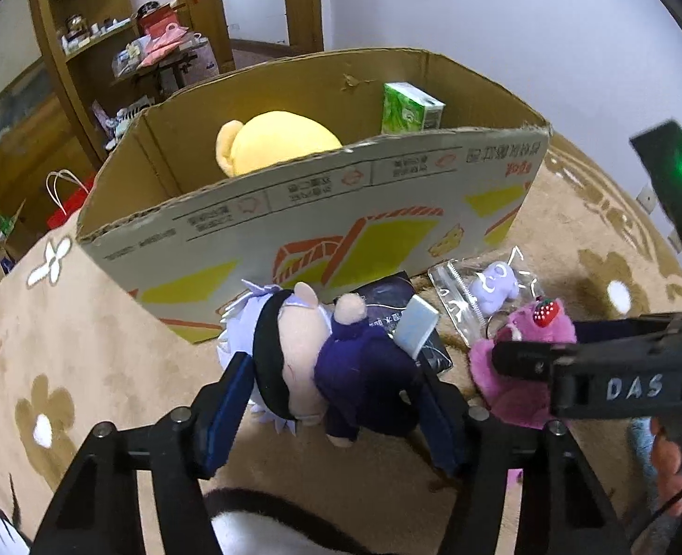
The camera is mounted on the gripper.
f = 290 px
<question>Let me know whether the printed cardboard box near (315, 220) is farther from the camera than 7cm. Return JSON.</question>
<answer>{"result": true}</answer>
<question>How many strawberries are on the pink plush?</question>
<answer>One strawberry</answer>
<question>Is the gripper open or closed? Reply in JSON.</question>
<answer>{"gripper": "open"}</answer>
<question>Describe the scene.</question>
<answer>A black gripper reaches toward a plush doll with pale lavender hair and dark clothes, lying on a brown flower-patterned blanket. Behind it is an open cardboard box with something yellow and a green-and-white pack inside, and a pink plush toy lies to the right. Another black device marked "DAS" comes in from the right, and cluttered shelves are in the background.</answer>
